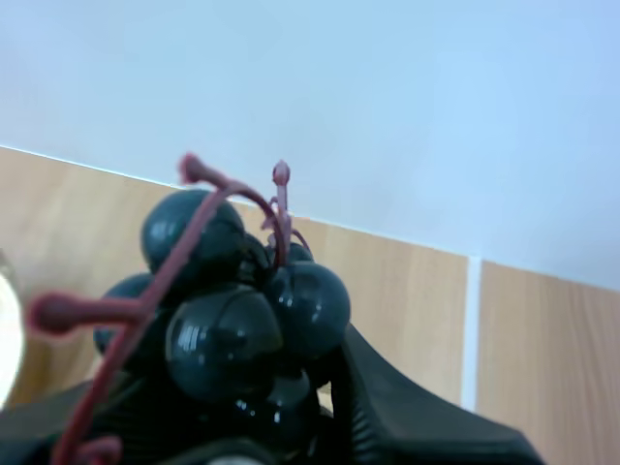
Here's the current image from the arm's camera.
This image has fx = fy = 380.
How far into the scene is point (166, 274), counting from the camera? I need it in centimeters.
Somewhere near 9.4 centimeters.
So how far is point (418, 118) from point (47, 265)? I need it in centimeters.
approx 33.1 centimeters
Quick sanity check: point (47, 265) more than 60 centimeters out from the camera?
no
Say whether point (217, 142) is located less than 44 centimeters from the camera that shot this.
yes
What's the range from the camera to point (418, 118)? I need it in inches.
Roughly 8.4 inches from the viewpoint.
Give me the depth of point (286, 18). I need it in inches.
I'd estimate 6.8 inches.
